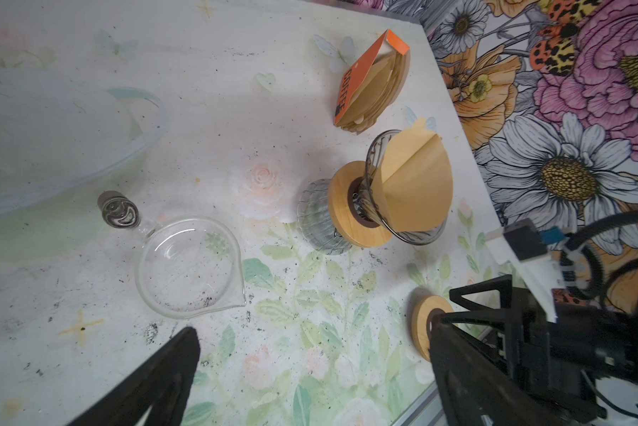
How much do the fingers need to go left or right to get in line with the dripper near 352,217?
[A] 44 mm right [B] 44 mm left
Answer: [A] 44 mm right
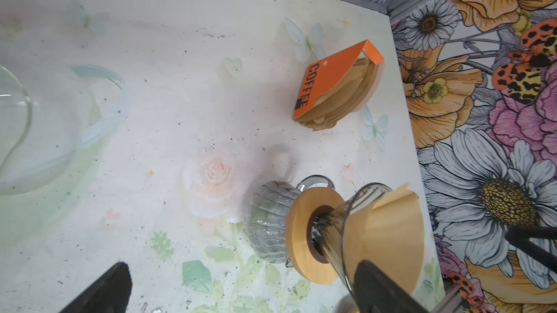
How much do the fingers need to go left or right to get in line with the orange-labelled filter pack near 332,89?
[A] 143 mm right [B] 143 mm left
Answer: [A] 143 mm right
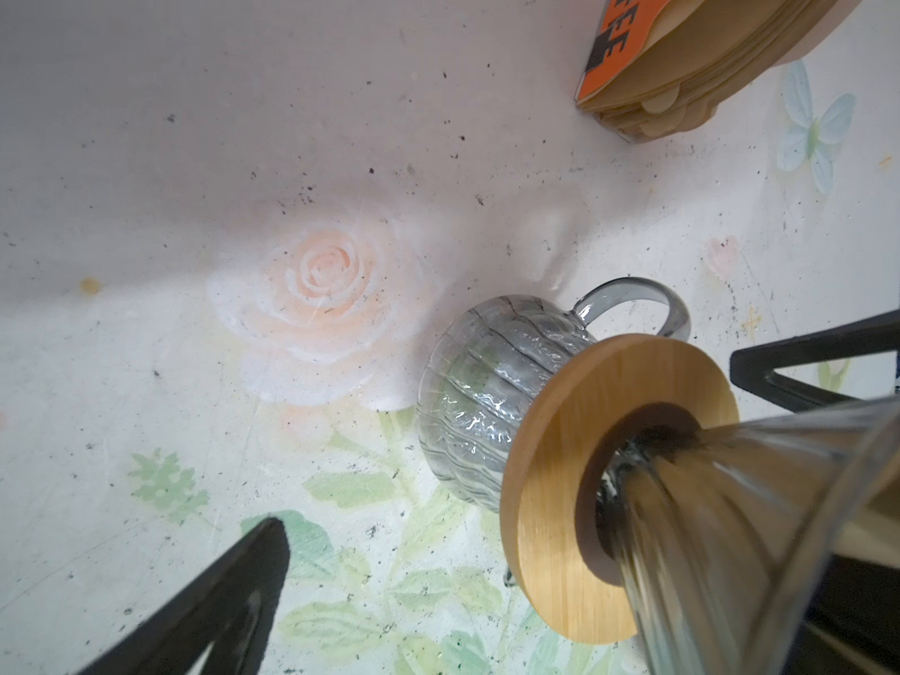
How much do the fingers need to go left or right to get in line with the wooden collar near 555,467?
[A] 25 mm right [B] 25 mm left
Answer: [A] 25 mm right
